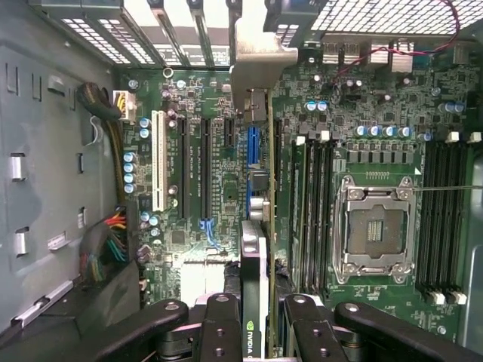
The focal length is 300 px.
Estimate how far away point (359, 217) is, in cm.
27.3
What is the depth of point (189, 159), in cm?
26.6
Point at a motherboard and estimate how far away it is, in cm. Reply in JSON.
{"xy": [374, 148], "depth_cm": 26.9}
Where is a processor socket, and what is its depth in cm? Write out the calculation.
Position in the image: (374, 216)
Endpoints: (372, 275), (375, 186)
Size in pixels = sqrt((375 - 372)**2 + (275 - 186)**2) = 89 px
Real size ~ 8.4 cm
Distance = focal length * real size / size in pixels = 300 * 8.4 / 89 = 28.3 cm
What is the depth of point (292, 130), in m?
0.266
